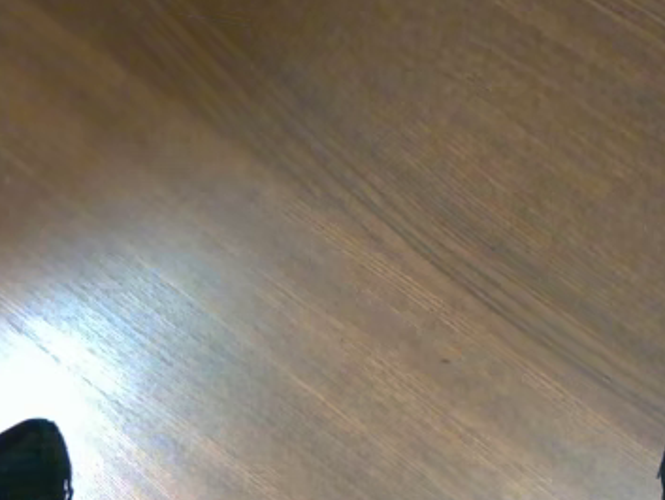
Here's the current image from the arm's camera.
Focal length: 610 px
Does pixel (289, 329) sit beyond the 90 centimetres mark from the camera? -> No.
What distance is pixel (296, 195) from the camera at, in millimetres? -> About 371 millimetres from the camera.
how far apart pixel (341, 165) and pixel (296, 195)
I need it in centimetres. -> About 3.4 centimetres, straight-line.
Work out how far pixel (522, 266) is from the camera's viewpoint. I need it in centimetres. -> Pixel (522, 266) sits about 33.4 centimetres away.
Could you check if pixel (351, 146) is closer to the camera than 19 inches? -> Yes.
